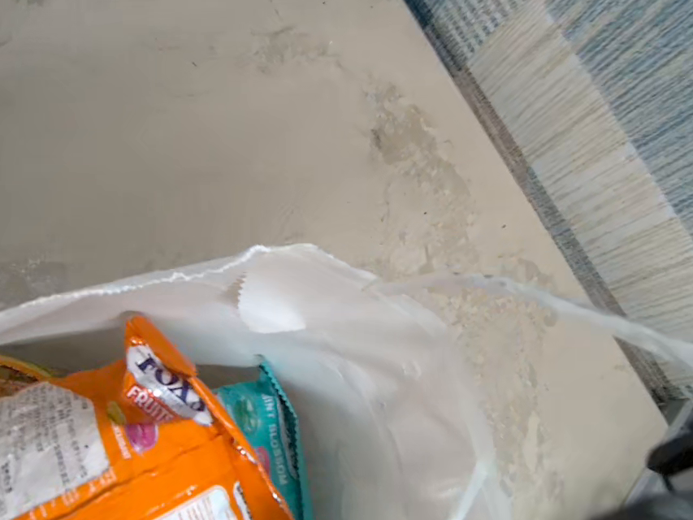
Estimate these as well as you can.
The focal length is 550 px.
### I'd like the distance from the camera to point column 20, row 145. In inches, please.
15.4

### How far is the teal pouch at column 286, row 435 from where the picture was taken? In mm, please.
247

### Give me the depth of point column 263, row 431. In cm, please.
23.9

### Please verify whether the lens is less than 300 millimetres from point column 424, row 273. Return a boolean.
false

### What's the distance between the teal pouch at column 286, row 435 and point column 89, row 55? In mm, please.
349

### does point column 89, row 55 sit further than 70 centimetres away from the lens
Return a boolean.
false

